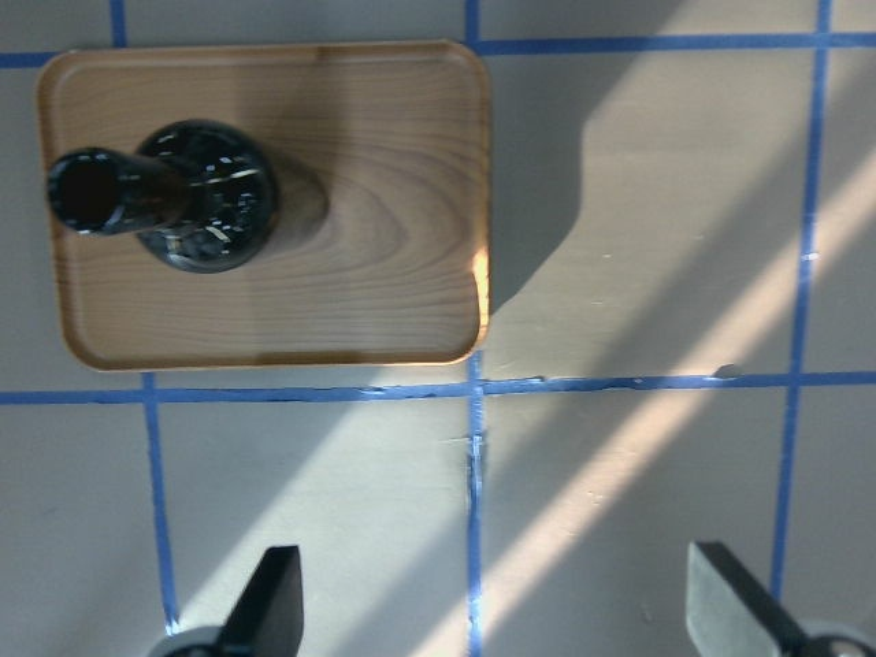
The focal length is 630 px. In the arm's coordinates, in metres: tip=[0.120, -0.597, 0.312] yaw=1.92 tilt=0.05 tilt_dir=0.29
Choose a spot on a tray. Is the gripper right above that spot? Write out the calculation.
Tray: at (385, 284)
Going straight down, the gripper lands at: (460, 343)
Error right in the image ≈ -0.053 m
Error up in the image ≈ 0.044 m
Image right, in the arm's axes = (cos(yaw), sin(yaw)) = (cos(1.92), sin(1.92)) = (-0.342, 0.940)
Image up, in the arm's axes = (-sin(yaw), cos(yaw)) = (-0.940, -0.342)
Move = error right × image right + error up × image up = -0.053 × (-0.342, 0.940) + 0.044 × (-0.940, -0.342) = (-0.023, -0.065) m
Target = tip + move = (0.120, -0.597) + (-0.023, -0.065) = (0.097, -0.662) m
Distance to move = √((-0.023)² + (-0.065)²) = 0.069 m
Lined up (within 0.02 m)? 0.069 ≥ 0.02, so no
